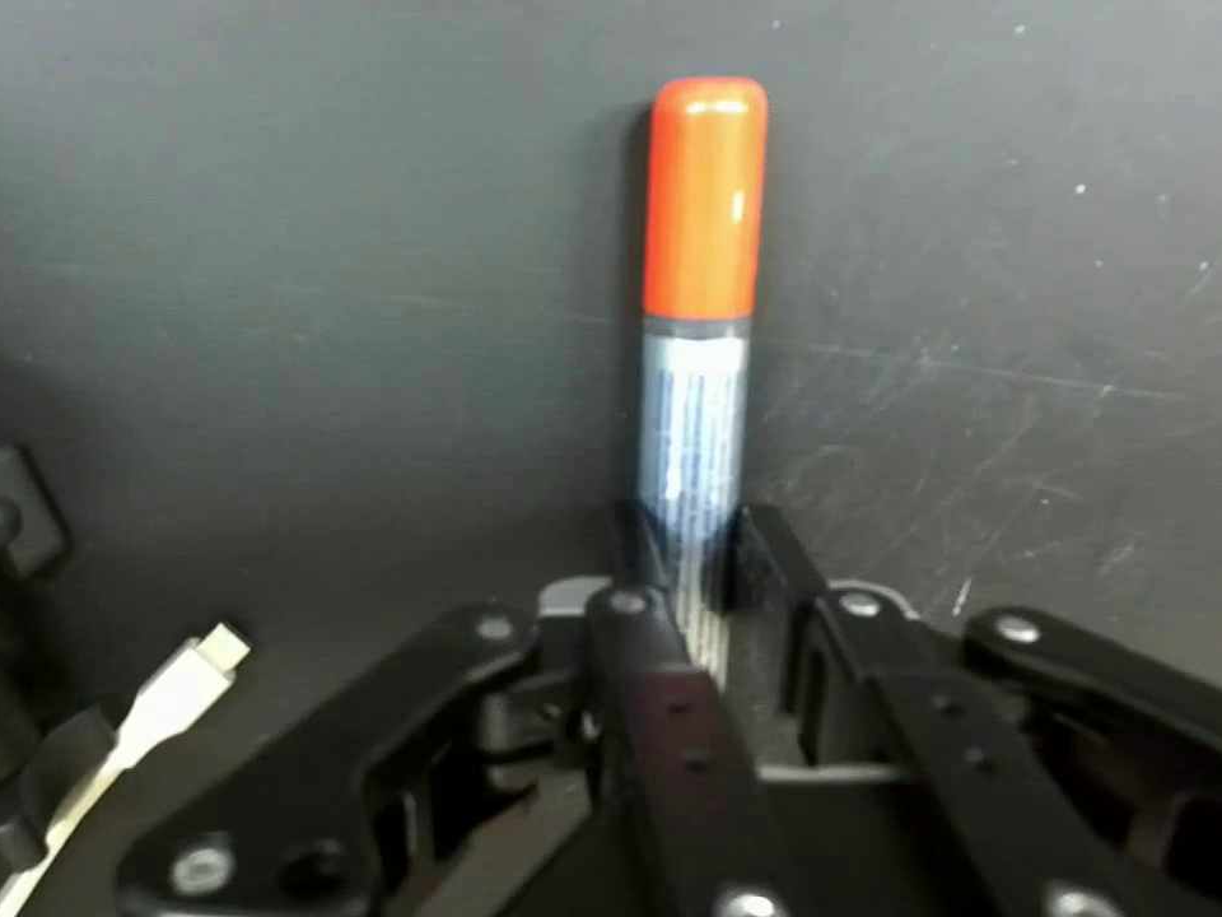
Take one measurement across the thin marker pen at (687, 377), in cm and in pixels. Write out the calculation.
Actual size ≈ 1.8 cm
Edges: (642, 375), (747, 381)
Size in pixels = sqrt((747 - 642)^2 + (381 - 375)^2) = 105 px
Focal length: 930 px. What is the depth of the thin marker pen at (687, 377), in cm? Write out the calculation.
Depth = focal length * actual size / size in pixels = 930 * 1.8 / 105 = 15.9 cm
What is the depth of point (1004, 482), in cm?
18.3
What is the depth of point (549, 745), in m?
0.122
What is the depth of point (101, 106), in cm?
15.0
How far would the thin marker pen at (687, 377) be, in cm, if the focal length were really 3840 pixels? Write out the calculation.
Depth = focal length * actual size / size in pixels = 3840 * 1.8 / 105 = 65.8 cm
